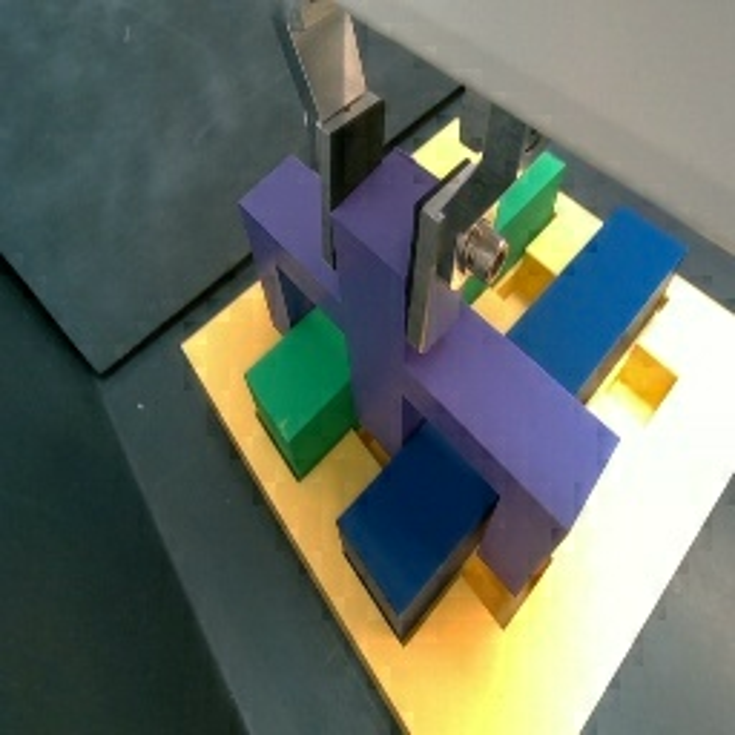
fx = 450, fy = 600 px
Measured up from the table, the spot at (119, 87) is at 10 centimetres.
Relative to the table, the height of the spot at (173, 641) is 2 centimetres.
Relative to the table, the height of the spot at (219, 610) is 0 centimetres.
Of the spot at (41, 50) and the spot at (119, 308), the spot at (41, 50) is higher.
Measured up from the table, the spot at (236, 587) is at 0 centimetres.
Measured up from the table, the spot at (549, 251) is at 5 centimetres.
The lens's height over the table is 25 centimetres.
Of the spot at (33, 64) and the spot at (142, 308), the spot at (142, 308) is lower.
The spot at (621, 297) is 8 centimetres above the table.
